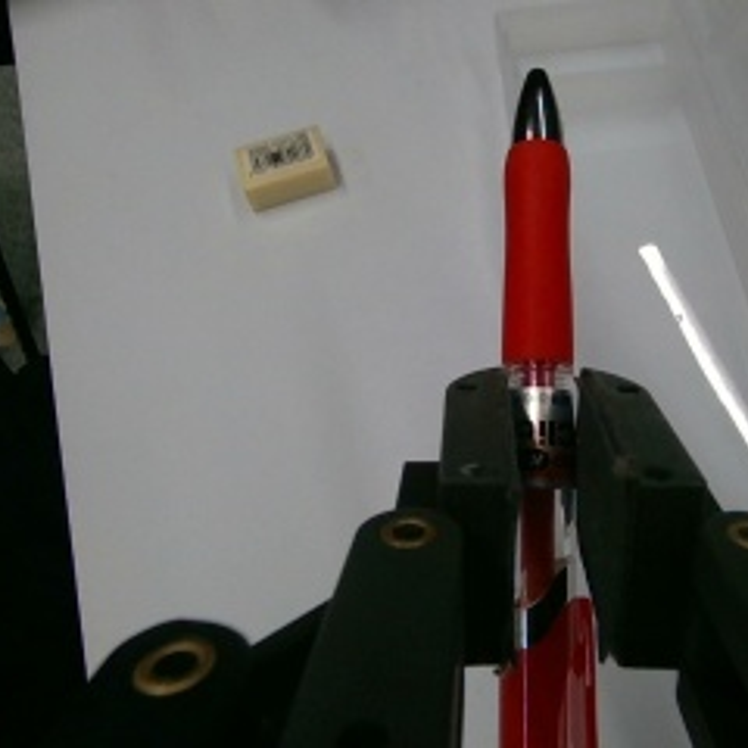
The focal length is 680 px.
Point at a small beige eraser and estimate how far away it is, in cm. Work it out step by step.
Pixel: (288, 172)
Edge pixels: (241, 181), (324, 156)
Apparent size = sqrt((324 - 241)^2 + (181 - 156)^2) = 87 px
True size ≈ 3.1 cm
Depth = focal length * true size / apparent size = 680 * 3.1 / 87 = 24.2 cm
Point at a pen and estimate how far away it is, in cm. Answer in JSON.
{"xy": [550, 718], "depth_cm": 8.5}
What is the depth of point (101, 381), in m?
0.220
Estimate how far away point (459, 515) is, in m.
0.072
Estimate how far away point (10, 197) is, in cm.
103.5
